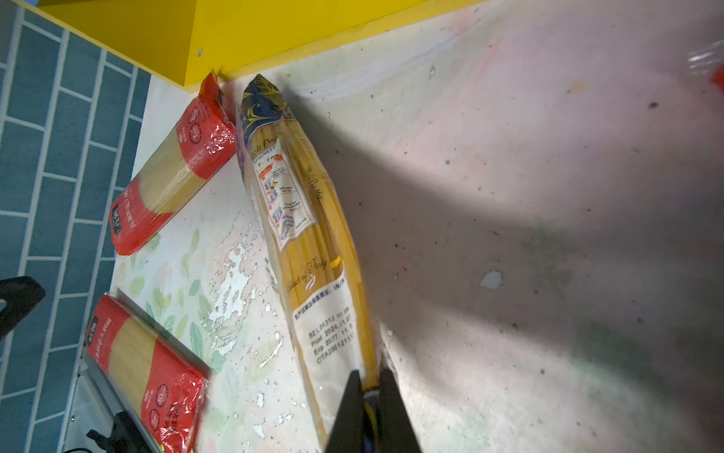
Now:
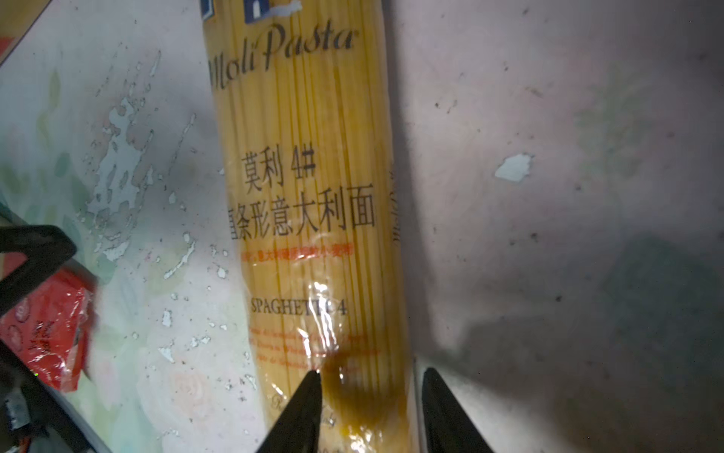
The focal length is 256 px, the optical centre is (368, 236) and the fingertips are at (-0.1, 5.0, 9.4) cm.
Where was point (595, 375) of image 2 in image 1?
[584, 432]
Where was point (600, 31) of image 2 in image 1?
[525, 198]
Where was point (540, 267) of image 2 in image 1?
[524, 348]
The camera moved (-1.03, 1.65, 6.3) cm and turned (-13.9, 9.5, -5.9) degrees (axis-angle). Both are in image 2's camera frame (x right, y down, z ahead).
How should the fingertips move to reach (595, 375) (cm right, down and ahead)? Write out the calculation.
Same point in image 1: (584, 432)
Lens distortion: small
Without the rotation = (584, 432) rotated by (13.9, -9.5, 5.9) degrees = (485, 348)
Disparity in x = 485 - 595 = -110 px
Pixels from centre = 485 - 368 = 117 px
Depth = (focal length · move right - pixels from centre · move ahead) / disparity = (256 · (-1.03) - 117 · 6.3) / (-110) = (-263.68 - 737.1) / (-110) = -1000.78 / (-110) = 9.1 cm
Right of the camera ≈ 8.1 cm
Down from the camera ≈ 4.6 cm
From the fingertips = (right, down, depth) - fingertips = (8.1, 4.6, 9.1) - (-0.1, 5.0, 9.4) = (8.2, -0.4, -0.3) cm
Between the fingers? no
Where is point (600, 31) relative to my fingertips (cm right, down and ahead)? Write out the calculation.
Same point in image 1: (525, 198)
Lens distortion: small
Without the rotation = (525, 198) rotated by (13.9, -9.5, 5.9) degrees = (484, 151)
Disparity in y = 151 - 31 = 120 px
Pixels from centre = 151 - 236 = -85 px
Depth = (focal length · move down - pixels from centre · move ahead) / disparity = (256 · 1.65 - (-85) · 6.3) / 120 = (422.4 - (-535.5)) / 120 = 957.9 / 120 = 8.0 cm
Right of the camera ≈ 7.2 cm
Down from the camera ≈ -6.0 cm
From the fingertips = (right, down, depth) - fingertips = (7.2, -6.0, 8.0) - (-0.1, 5.0, 9.4) = (7.3, -11.0, -1.4) cm
Between the fingers? no
